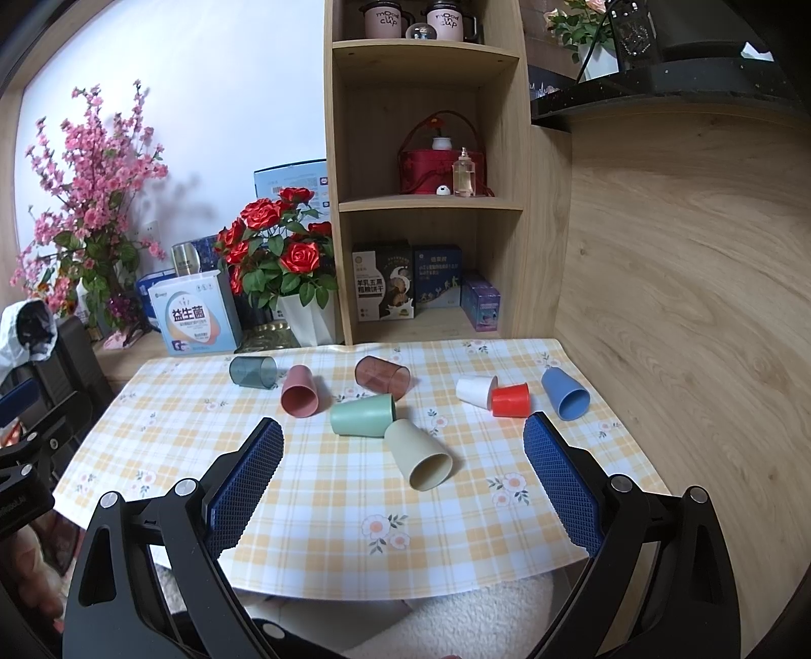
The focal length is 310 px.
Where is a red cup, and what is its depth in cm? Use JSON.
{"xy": [511, 401], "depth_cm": 49.6}
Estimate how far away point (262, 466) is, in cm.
9.2
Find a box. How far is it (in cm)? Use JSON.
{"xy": [437, 264], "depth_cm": 92.6}
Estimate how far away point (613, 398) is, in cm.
50.4
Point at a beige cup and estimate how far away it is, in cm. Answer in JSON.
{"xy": [429, 472], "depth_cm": 41.6}
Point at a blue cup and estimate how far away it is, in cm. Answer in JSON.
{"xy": [570, 399], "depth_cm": 50.9}
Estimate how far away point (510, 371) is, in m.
0.645
